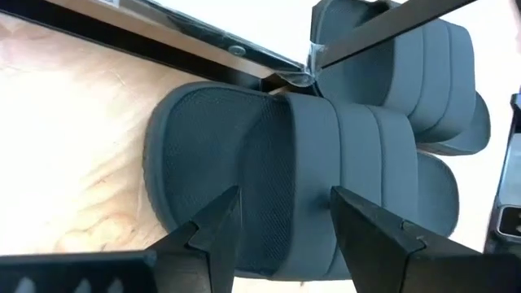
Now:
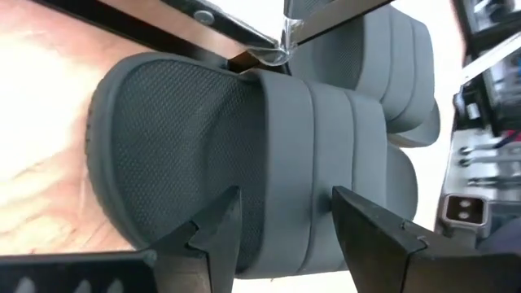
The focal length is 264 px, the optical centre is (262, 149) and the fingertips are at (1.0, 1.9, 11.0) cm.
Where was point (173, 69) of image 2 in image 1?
[213, 95]
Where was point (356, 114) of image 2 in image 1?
[383, 128]
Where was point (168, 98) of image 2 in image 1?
[210, 120]
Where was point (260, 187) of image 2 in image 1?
[291, 197]
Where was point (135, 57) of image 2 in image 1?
[182, 87]
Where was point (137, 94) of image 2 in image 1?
[184, 118]
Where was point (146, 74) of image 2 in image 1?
[190, 101]
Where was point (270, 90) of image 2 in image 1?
[296, 111]
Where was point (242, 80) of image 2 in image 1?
[273, 101]
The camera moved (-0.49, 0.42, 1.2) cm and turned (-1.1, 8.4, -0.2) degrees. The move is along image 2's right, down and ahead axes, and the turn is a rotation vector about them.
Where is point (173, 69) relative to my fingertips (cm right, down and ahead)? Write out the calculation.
Same point in image 1: (213, 95)
Lens distortion: small
Without the rotation = (213, 95) rotated by (1.1, -8.4, 0.2) degrees = (171, 87)
Shift in y = 87 - 69 = 18 px
Pixels from centre = 87 - 149 = -62 px
Depth = (focal length * move down - pixels from centre * move ahead) / shift = (264 * 0.42 - (-62) * 1.2) / 18 = (110.88 - (-74.4)) / 18 = 185.28 / 18 = 10.3 cm
Right of the camera = (x - centre x) * depth / focal length = (173 - 262) * 10.3 / 264 = -3.5 cm
Down from the camera = (y - centre y) * depth / focal length = (69 - 149) * 10.3 / 264 = -3.1 cm
Offset = (right, down, depth) - fingertips = (-3.5, -3.1, 10.3) - (1.0, 1.9, 11.0) = (-4.5, -5.0, -0.7) cm
Between the fingers? no
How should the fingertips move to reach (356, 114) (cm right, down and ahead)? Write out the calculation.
Same point in image 1: (383, 128)
Lens distortion: small
Without the rotation = (383, 128) rotated by (1.1, -8.4, 0.2) degrees = (339, 124)
Shift in x = 339 - 356 = -17 px
Pixels from centre = 339 - 262 = 77 px
Depth = (focal length * move right - pixels from centre * move ahead) / shift = (264 * (-0.49) - 77 * 1.2) / (-17) = (-129.36 - 92.4) / (-17) = -221.76 / (-17) = 13.0 cm
Right of the camera = (x - centre x) * depth / focal length = (356 - 262) * 13.0 / 264 = 4.6 cm
Down from the camera = (y - centre y) * depth / focal length = (114 - 149) * 13.0 / 264 = -1.7 cm
Offset = (right, down, depth) - fingertips = (4.6, -1.7, 13.0) - (1.0, 1.9, 11.0) = (3.6, -3.6, 2.0) cm
Between the fingers? no
